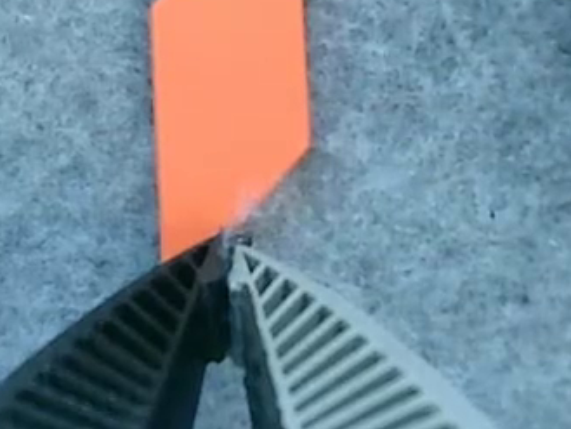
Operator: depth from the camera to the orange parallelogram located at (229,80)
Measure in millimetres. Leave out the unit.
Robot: 122
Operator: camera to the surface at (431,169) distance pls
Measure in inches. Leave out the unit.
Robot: 5.1
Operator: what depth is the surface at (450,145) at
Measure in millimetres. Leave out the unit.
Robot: 129
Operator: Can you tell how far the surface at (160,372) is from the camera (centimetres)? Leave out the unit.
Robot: 9.4
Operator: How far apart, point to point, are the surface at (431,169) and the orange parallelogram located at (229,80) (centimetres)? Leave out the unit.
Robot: 3.6
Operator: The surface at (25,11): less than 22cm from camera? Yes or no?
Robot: yes
